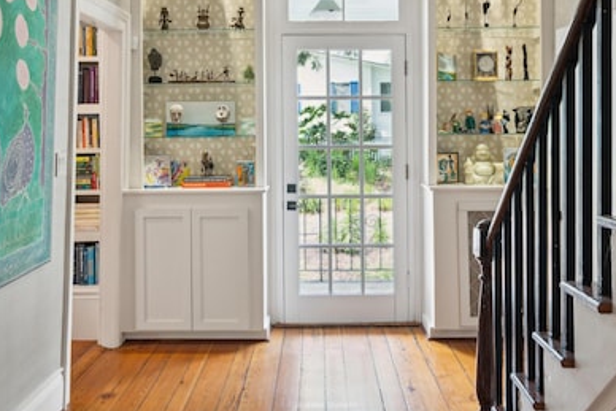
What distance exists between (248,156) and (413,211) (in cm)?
119

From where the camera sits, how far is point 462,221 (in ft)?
13.4

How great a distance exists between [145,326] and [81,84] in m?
1.60

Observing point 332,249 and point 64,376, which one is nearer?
point 64,376

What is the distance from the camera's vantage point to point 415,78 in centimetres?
427

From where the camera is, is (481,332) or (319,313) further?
(319,313)

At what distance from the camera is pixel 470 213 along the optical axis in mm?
4093

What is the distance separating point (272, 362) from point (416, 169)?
5.26 ft

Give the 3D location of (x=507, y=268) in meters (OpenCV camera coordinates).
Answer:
(0.66, 0.21, 2.13)

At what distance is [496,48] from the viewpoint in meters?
4.20

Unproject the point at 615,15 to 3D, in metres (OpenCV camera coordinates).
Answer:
(1.67, -1.04, 3.39)

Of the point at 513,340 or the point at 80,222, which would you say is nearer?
the point at 513,340

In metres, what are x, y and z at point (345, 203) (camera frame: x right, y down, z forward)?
(0.26, -0.02, 4.37)

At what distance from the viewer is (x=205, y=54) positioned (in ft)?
13.7

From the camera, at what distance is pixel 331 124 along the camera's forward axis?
431 centimetres

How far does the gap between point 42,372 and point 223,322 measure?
136cm

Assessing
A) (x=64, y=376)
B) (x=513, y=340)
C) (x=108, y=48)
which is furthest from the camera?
(x=108, y=48)

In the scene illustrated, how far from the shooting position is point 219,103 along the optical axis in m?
4.19

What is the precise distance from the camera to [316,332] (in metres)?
4.31

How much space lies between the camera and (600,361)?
1421 mm

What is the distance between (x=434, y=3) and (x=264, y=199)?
1.69 m

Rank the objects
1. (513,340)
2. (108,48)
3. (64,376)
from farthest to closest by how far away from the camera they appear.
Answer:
(108,48) > (64,376) > (513,340)

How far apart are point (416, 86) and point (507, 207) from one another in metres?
2.34
